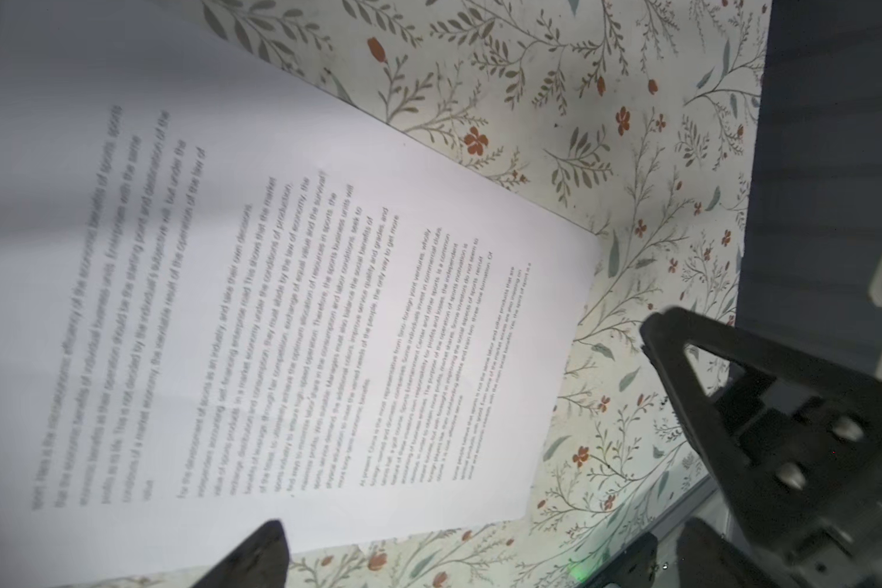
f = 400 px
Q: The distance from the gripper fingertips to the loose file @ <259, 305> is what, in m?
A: ~0.141 m
